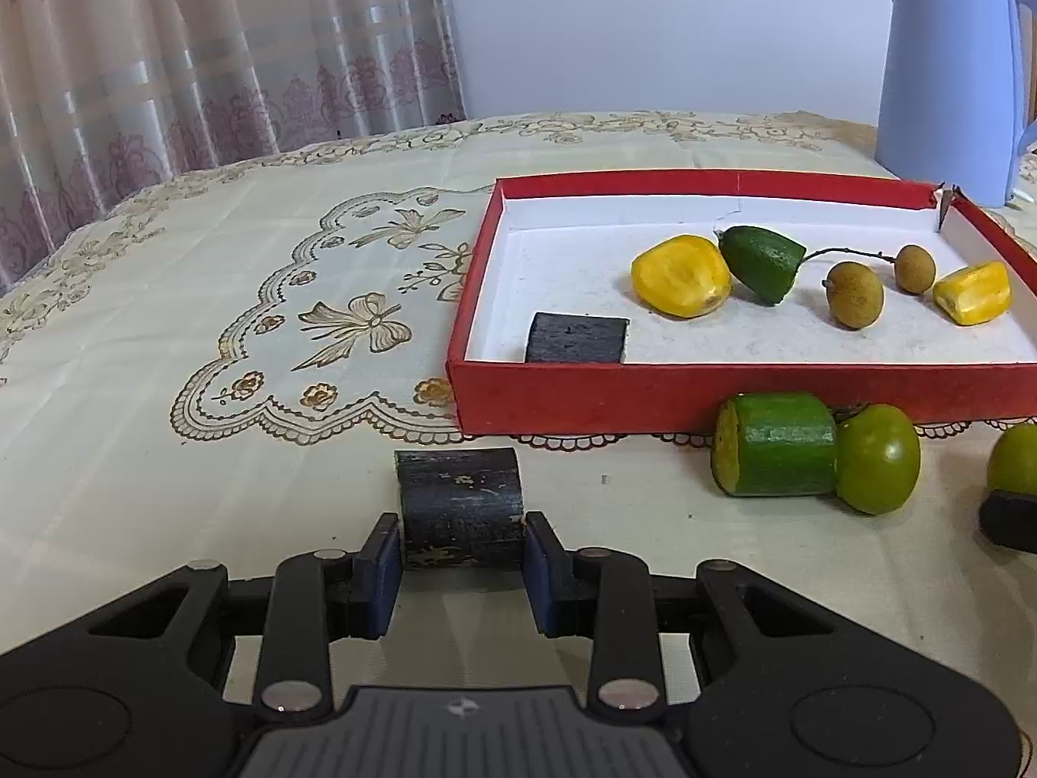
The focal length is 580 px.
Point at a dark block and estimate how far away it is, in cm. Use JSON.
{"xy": [558, 337], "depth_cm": 19.5}
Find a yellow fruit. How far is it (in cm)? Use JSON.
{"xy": [681, 278], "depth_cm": 24.0}
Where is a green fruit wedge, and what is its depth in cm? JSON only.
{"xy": [762, 258], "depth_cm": 23.1}
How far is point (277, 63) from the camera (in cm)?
88.8
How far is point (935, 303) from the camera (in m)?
0.23
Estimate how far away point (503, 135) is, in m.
0.52
